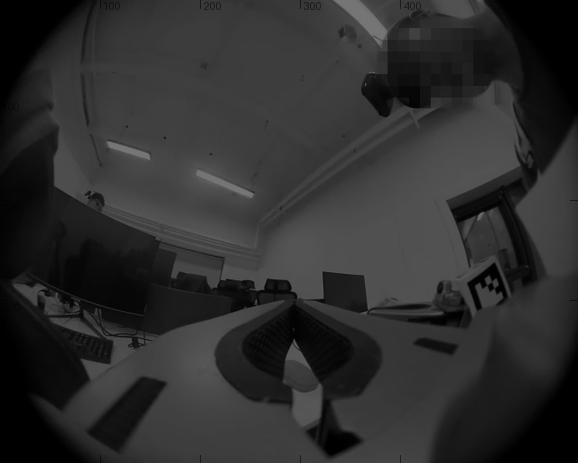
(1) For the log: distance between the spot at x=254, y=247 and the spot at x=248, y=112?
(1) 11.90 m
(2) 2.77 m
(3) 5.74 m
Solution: 2
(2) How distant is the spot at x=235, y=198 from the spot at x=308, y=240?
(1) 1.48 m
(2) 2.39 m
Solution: 2
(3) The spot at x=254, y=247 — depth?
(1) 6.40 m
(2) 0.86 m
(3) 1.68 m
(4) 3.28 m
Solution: 4
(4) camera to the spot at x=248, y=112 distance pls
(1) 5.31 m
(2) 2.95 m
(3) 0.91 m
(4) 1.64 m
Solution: 4
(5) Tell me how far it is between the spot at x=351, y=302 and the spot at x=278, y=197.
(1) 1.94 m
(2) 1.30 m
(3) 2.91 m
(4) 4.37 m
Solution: 3
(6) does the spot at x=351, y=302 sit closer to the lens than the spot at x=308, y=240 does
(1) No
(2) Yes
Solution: 2
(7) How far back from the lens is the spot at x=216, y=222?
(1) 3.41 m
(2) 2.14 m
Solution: 1
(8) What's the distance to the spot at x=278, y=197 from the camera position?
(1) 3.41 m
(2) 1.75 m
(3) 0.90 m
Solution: 1
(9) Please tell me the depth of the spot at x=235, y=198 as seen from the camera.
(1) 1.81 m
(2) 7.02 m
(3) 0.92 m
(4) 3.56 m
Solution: 4
